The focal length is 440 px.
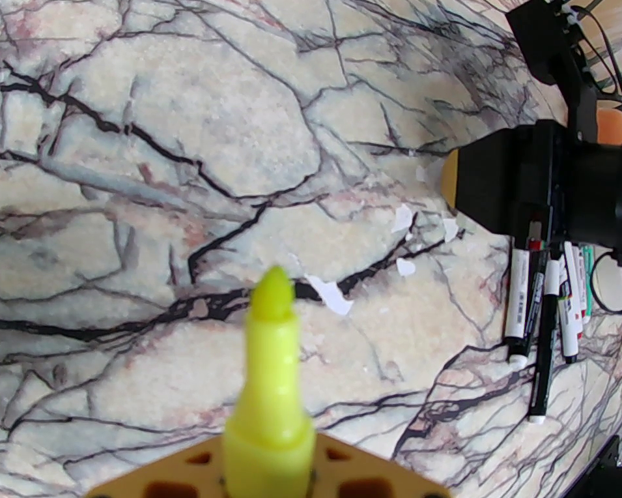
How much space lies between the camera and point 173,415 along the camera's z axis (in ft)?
0.578

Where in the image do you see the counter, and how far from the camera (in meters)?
[146,175], 0.189 meters

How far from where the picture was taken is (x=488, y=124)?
0.346 meters

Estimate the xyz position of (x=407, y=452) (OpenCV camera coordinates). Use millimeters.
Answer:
(61, 123, 239)

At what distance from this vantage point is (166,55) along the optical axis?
20.3 centimetres

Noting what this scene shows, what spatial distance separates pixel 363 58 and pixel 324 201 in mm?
115

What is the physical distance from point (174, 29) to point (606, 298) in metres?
0.524

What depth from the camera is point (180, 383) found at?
18.1cm

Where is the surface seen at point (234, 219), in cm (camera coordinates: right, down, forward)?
(-3.7, -1.4, 20.8)

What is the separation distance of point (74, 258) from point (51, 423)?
73 mm

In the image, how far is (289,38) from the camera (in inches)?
9.75

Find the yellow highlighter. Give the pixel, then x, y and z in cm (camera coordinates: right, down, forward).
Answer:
(271,372), at (-0.5, 1.7, 5.8)

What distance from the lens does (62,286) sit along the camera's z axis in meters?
0.161

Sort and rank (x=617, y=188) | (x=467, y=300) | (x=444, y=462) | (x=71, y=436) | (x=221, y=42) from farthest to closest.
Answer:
(x=467, y=300) > (x=444, y=462) > (x=221, y=42) > (x=617, y=188) > (x=71, y=436)

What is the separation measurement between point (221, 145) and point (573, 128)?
19.3 cm

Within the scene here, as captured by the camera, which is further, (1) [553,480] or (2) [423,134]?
(1) [553,480]

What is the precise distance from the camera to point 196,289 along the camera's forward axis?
0.192 meters

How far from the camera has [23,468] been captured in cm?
13.5

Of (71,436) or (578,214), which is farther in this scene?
(578,214)
